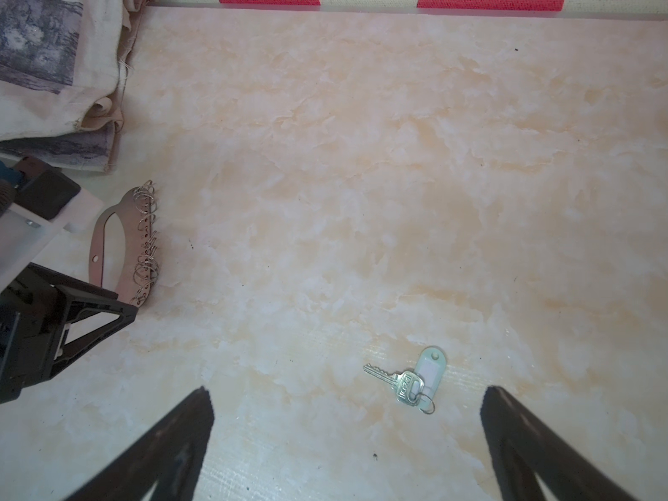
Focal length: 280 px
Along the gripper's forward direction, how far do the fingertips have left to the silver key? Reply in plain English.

The forward offset of the silver key from the gripper's fingertips along the approach axis is 0.112 meters.

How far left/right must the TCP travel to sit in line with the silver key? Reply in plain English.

In the left-right direction, the silver key is displaced from the claw by 0.047 meters to the right.

